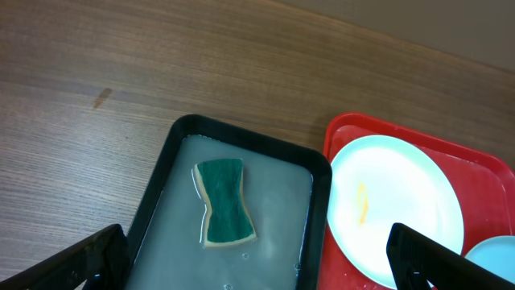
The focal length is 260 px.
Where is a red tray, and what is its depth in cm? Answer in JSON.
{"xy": [479, 176], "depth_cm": 38.2}
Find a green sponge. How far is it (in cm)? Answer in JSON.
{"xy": [228, 230], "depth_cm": 26.4}
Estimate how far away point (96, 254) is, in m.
0.078
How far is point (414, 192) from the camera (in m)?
0.348
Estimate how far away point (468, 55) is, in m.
0.479
